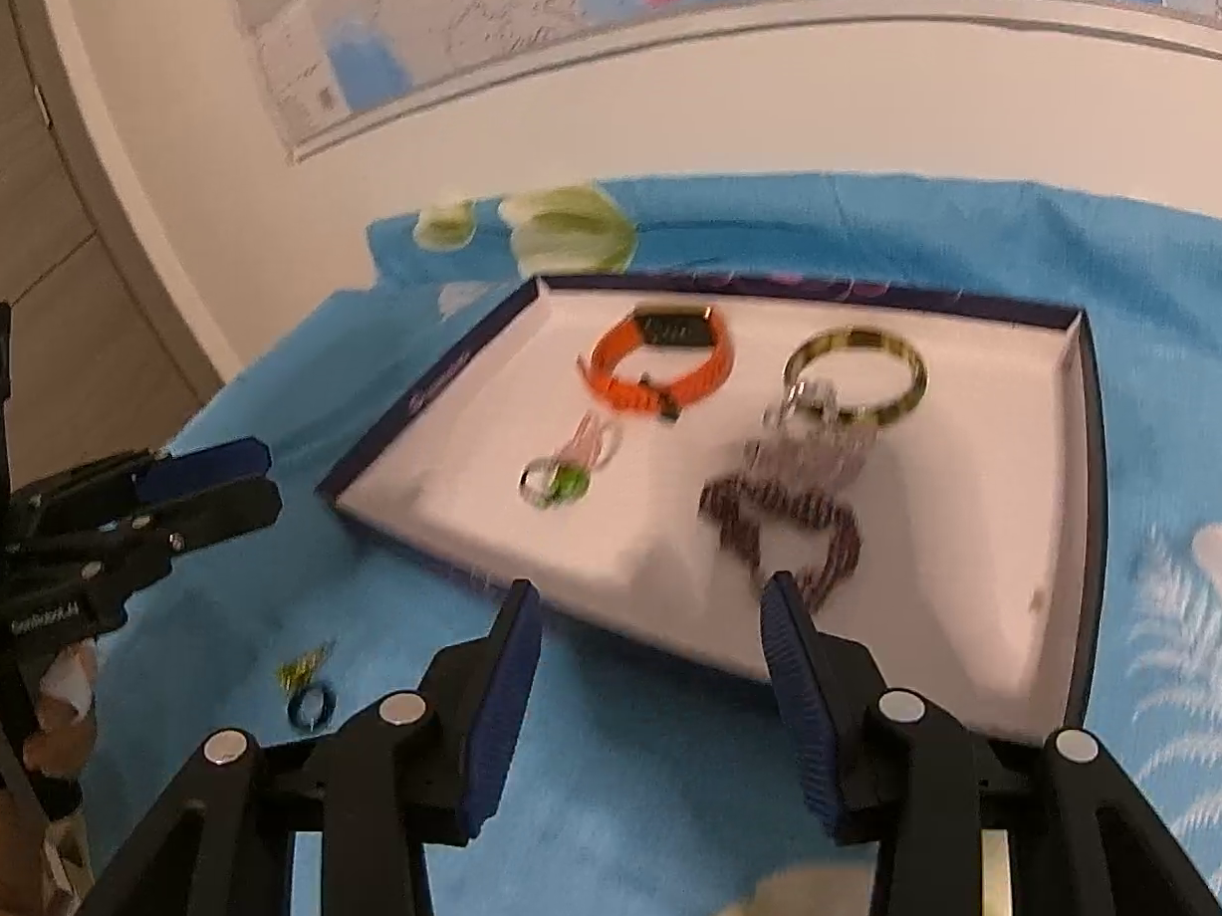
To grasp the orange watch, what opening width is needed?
6.7 cm
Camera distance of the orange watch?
29.7 cm
